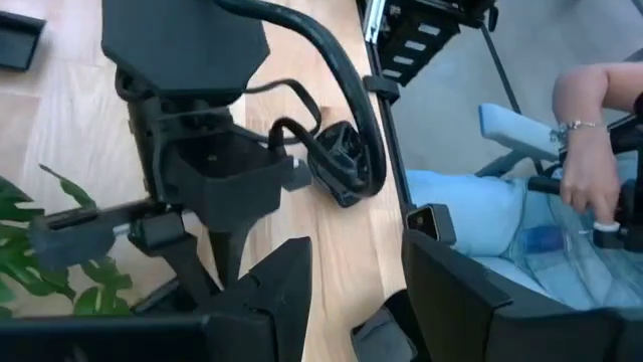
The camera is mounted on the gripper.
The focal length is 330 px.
[request] Camera distance of point x=609, y=52, in cm? Roughly is fine. Spell it out.
[reply] Two hundred eighty-nine centimetres.
[request] Tell me: point x=517, y=78 or point x=161, y=286, which is nearer the camera?
[reply] Point x=161, y=286.
[request] Can you tell if point x=111, y=182 is closer to the camera than point x=479, y=320? Answer yes or no.
[reply] No.
[request] Say which is more distant from the camera: point x=349, y=289 or point x=486, y=201.
[reply] Point x=486, y=201.
[request] What's the as-the-crow-flies distance from point x=517, y=78 to point x=161, y=286, in cm? Roughly is fine. Spell it out.
[reply] Two hundred sixty-two centimetres.
